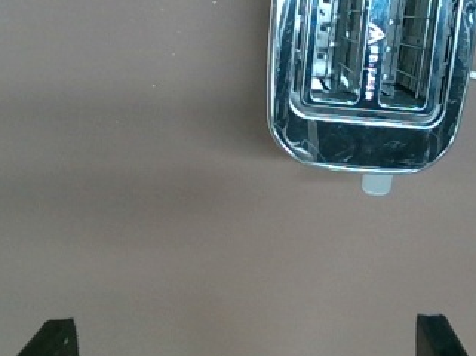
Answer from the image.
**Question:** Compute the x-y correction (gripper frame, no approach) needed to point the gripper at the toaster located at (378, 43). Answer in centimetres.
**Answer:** Right by 8.3 centimetres, then up by 8.4 centimetres

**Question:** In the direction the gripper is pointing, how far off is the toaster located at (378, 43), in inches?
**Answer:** 10.9 inches

